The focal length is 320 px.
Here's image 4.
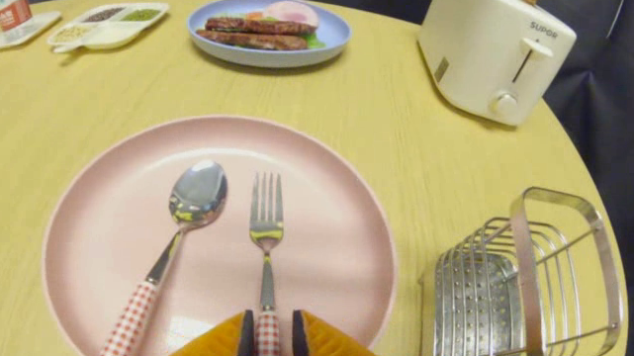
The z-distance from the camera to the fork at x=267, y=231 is one hundred eighty millimetres.
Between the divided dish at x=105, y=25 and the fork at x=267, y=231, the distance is three hundred seventy-nine millimetres.
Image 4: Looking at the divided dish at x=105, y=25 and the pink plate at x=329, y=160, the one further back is the divided dish.
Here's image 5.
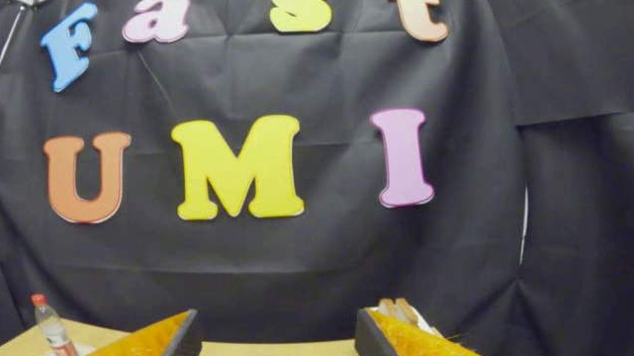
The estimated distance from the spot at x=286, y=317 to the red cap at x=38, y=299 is six hundred twenty-one millimetres.
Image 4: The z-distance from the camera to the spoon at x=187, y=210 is one hundred seventy millimetres.
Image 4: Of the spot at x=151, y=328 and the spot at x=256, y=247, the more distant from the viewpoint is the spot at x=256, y=247.
